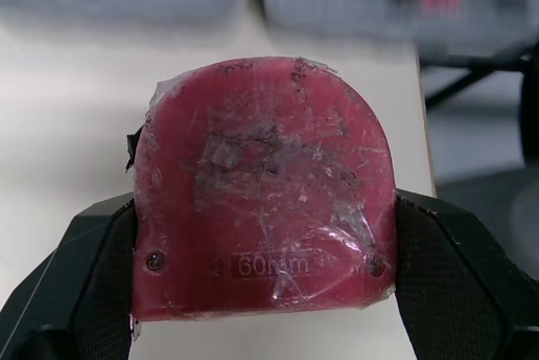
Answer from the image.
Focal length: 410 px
What's the depth to the scuffed red tape measure at (266, 186)? -> 86 mm
i wonder if the scuffed red tape measure at (266, 186) is wider than 90 mm
Return a boolean. -> false
